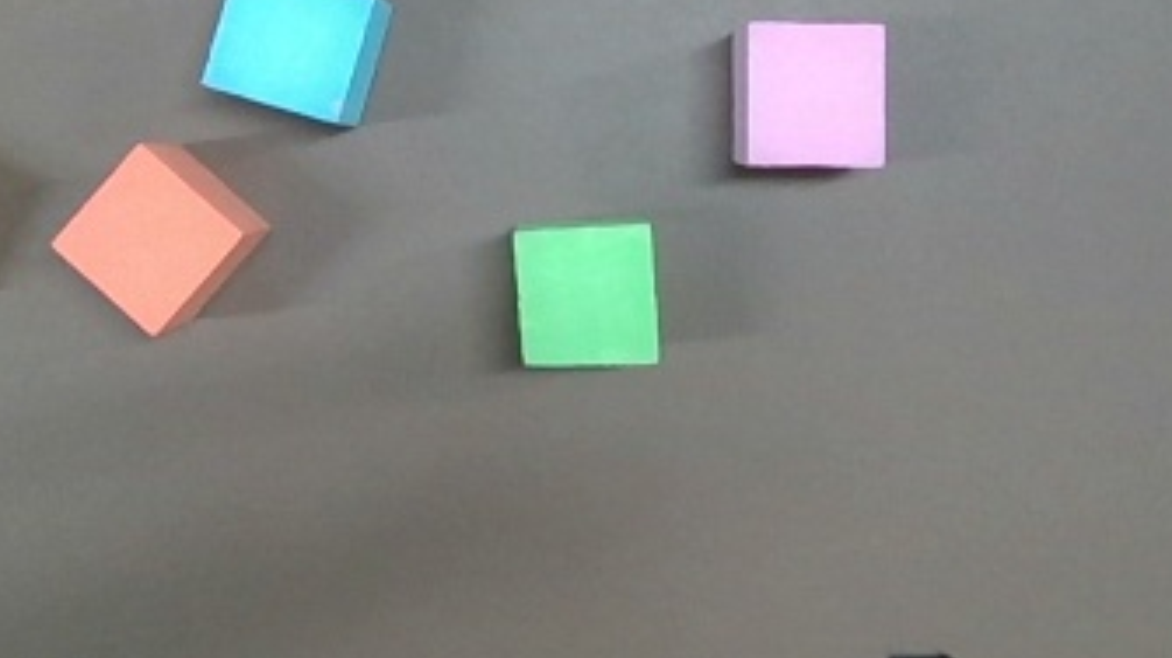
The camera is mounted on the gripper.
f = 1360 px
Shifting the green block at (586, 281) which way, left or right in the camera view, would widen the horizontal gap between it and the pink block at (809, 75)?
left
A box must be placed so both the pink block at (809, 75) and the green block at (586, 281) are to its right in the image. Which one should it sit just beside, the pink block at (809, 75) or the green block at (586, 281)?
the green block
One statement says the light blue block at (299, 40) is right of the image centre; another says it is left. Which should be accepted, the second or the first?
the second
With col = 1 - int(2 * x / width), which index would the light blue block at (299, 40) get, column 1 or column 0?
column 1
